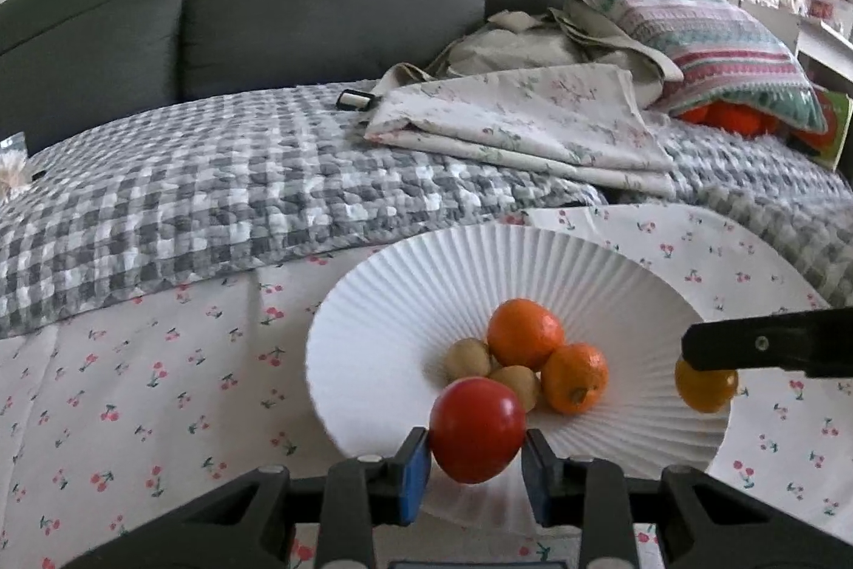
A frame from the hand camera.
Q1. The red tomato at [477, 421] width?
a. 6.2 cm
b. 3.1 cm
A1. b

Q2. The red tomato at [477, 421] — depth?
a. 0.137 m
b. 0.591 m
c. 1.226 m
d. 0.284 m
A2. a

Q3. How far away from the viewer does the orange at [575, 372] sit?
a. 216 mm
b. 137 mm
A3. a

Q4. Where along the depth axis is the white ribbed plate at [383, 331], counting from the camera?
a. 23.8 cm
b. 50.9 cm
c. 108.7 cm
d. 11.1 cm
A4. a

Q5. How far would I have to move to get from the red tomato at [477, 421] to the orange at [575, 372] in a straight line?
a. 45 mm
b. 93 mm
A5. b

